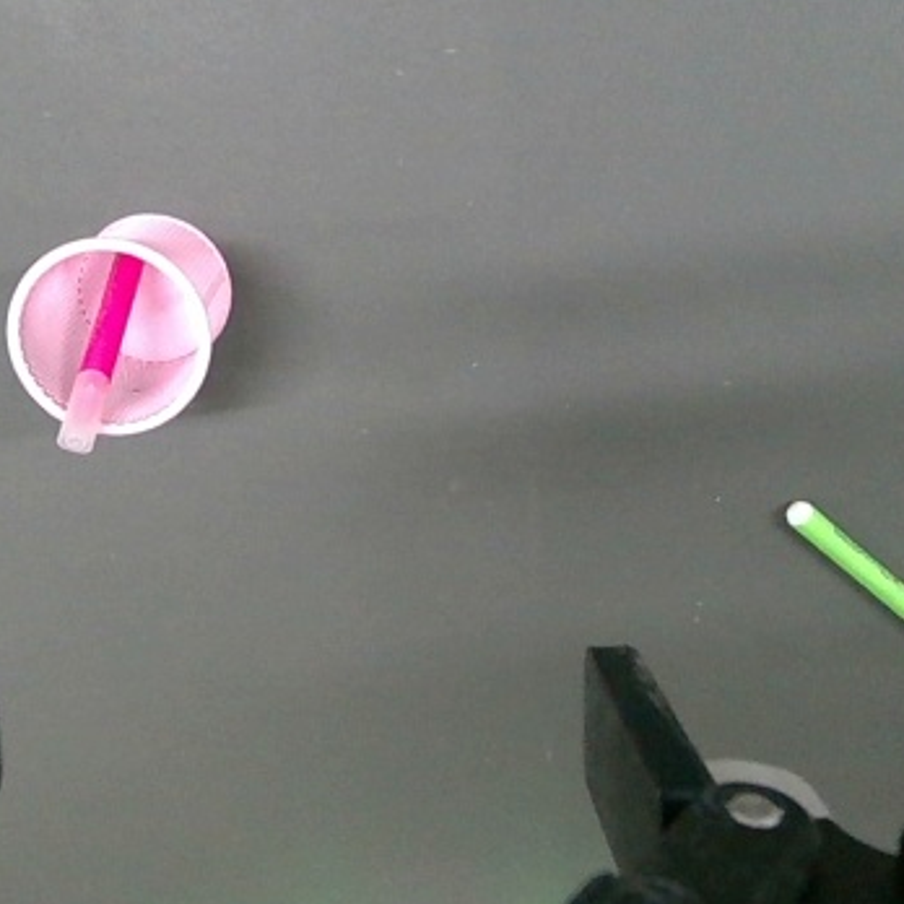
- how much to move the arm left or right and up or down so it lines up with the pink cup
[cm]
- It needs 13.5 cm to the left and 2.3 cm up.
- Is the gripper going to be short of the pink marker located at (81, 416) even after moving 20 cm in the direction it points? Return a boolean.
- True
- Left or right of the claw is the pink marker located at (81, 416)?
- Left.
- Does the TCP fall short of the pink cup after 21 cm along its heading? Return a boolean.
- True
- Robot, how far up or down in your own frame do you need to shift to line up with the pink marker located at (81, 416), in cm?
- 0.2 cm up relative to the gripper axis.
